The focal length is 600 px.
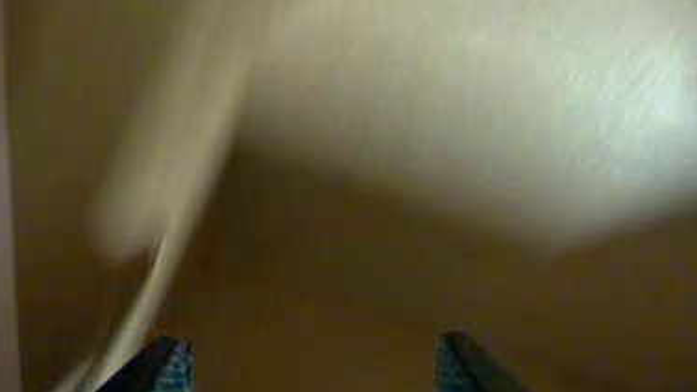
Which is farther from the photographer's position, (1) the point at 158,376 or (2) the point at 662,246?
(2) the point at 662,246

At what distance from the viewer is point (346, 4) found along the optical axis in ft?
0.413

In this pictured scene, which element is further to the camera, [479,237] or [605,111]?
[479,237]

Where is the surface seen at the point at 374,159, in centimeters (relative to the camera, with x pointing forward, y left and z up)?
(15.0, -0.6, 0.9)

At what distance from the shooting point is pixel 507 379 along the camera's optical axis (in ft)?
0.258

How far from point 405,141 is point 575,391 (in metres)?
0.098

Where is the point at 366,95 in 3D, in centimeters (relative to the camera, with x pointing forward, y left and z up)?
(13.8, -0.4, 2.3)

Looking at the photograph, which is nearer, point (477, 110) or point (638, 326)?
point (477, 110)

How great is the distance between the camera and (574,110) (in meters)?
0.133

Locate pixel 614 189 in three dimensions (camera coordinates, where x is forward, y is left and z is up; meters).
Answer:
(0.145, -0.063, 0.002)

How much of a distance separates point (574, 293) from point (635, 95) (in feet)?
0.203

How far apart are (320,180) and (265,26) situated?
44 mm

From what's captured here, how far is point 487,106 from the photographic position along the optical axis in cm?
13.5

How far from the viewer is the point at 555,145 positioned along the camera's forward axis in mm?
139

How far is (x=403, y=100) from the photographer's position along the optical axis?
137 millimetres

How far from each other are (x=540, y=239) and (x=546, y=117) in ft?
0.124

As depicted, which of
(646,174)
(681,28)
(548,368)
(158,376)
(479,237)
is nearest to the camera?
(158,376)

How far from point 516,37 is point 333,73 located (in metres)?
0.040

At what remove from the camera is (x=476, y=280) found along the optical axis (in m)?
0.172

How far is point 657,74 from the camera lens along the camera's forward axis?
125 millimetres

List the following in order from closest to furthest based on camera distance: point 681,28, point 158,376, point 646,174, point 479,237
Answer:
1. point 158,376
2. point 681,28
3. point 646,174
4. point 479,237

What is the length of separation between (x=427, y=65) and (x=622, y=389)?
119 millimetres

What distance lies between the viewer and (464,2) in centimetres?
12.1
